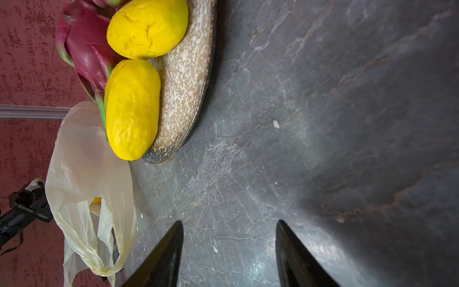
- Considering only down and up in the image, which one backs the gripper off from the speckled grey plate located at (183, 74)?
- down
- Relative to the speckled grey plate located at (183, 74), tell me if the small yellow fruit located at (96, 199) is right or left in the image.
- left
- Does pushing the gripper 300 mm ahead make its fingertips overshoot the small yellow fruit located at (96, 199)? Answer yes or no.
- yes
